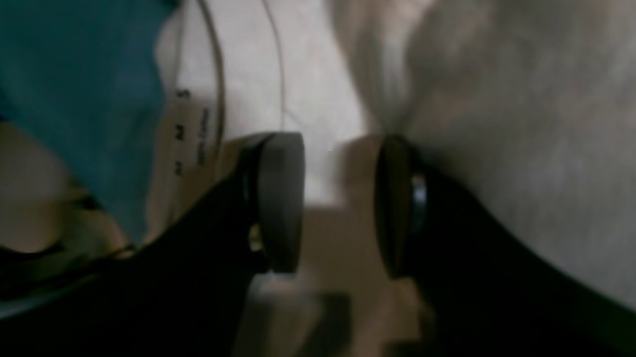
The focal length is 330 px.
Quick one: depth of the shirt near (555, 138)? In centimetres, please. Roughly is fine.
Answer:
About 9 centimetres.
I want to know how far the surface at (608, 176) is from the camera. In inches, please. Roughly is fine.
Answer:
About 3 inches.
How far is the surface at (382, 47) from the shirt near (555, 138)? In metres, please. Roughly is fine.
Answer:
About 0.06 metres.
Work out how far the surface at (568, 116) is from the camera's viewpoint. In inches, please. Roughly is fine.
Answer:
About 4 inches.
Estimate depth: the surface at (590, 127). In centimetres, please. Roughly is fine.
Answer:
About 9 centimetres.
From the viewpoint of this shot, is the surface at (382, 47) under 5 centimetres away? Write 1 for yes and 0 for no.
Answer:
0
